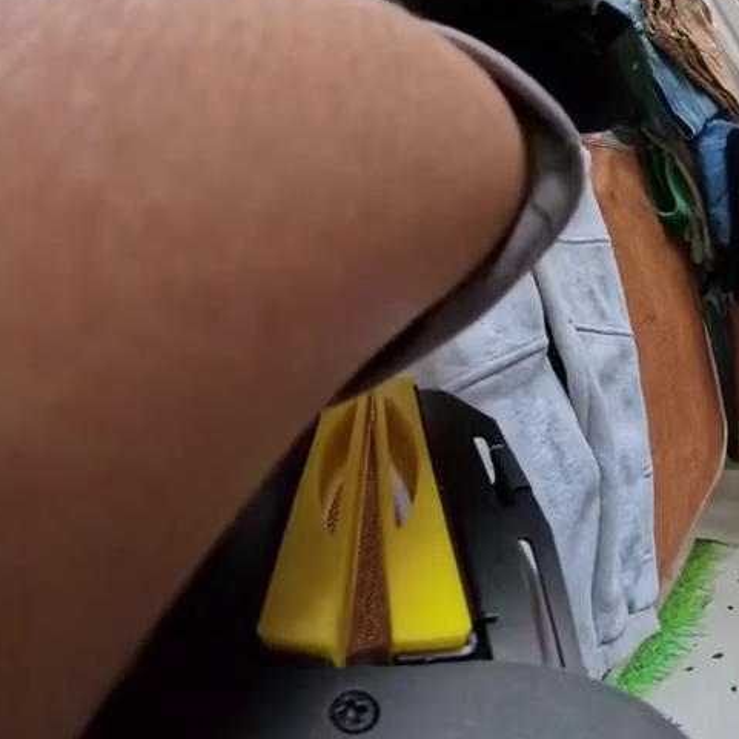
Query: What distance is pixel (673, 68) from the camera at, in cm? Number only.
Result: 50.2
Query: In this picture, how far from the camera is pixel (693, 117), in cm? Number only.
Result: 52.0
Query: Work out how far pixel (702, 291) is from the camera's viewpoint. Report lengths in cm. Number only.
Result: 69.1
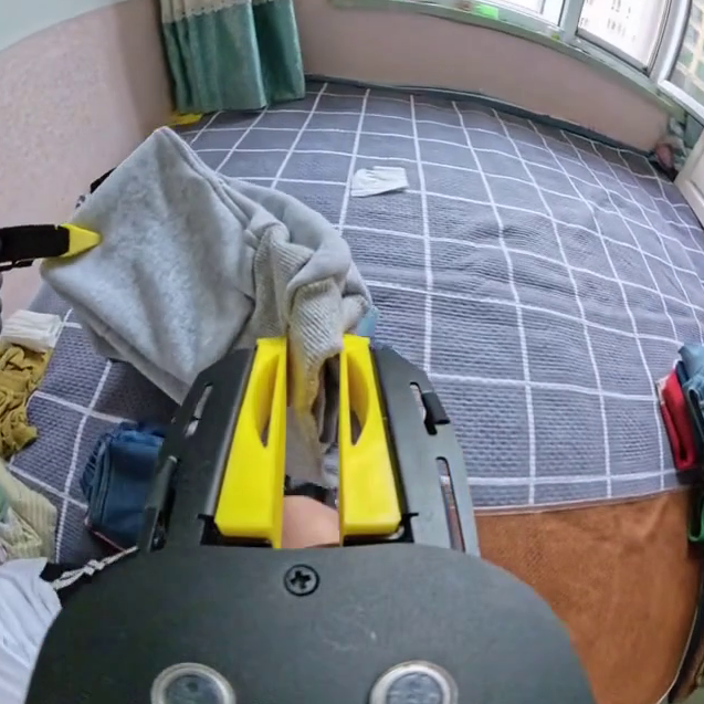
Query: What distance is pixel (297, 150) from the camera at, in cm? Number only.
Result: 79.8
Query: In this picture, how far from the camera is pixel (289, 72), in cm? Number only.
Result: 87.8
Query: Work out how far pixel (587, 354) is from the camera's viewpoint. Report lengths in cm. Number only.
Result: 55.2
